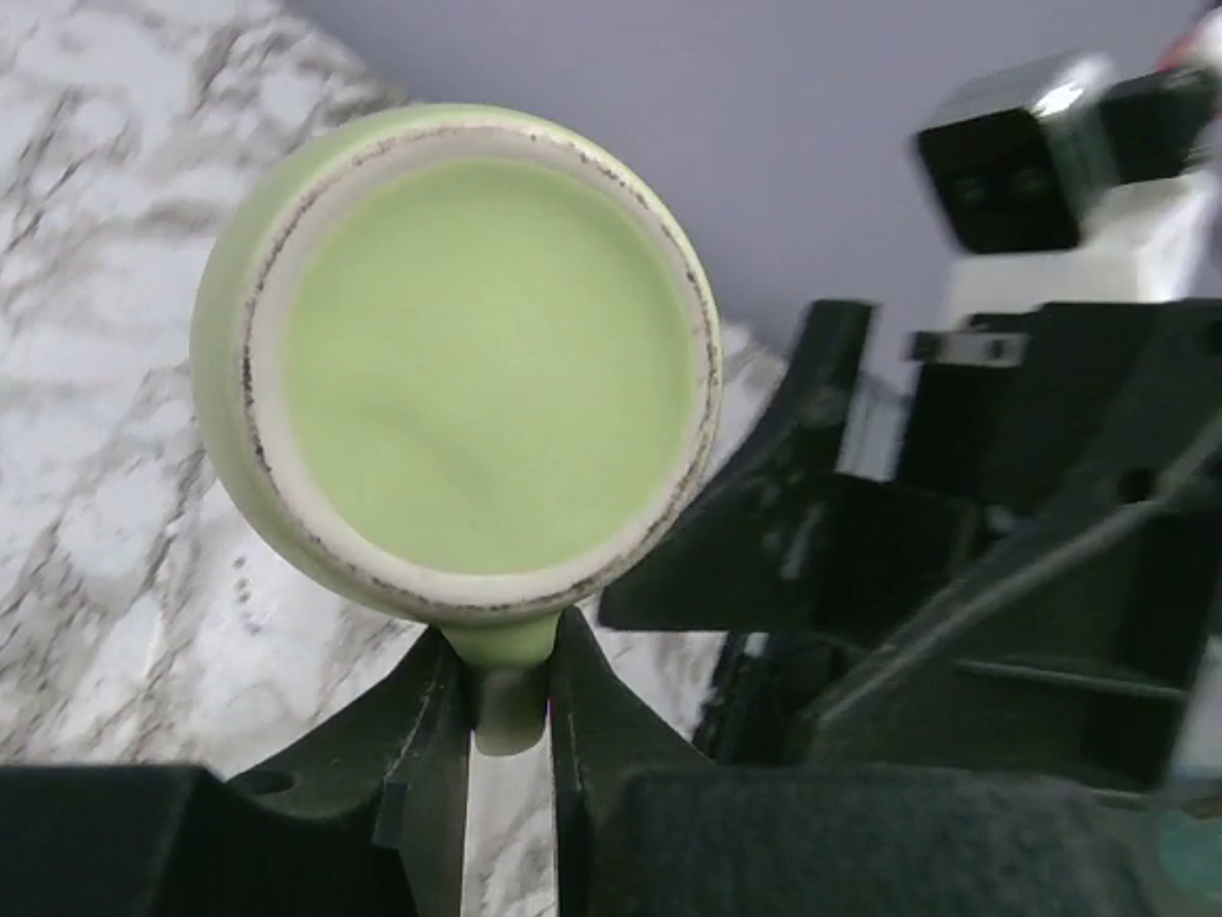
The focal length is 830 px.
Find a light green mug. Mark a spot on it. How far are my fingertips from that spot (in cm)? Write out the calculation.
Where the fingertips would meet: pixel (512, 625), depth ≈ 14.9 cm
Light green mug: pixel (455, 355), depth ≈ 9.4 cm
Forward = object depth − fingertip depth = 9.4 − 14.9 = -5.5 cm
Right of the fingertips ≈ -0.4 cm
Down from the fingertips ≈ -3.7 cm
Distance = √(forward² + right² + down²) = √((-5.5)² + (-0.4)² + (-3.7)²) = 6.6 cm
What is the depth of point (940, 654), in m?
0.151
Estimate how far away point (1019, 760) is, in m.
0.167
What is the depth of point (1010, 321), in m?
0.217
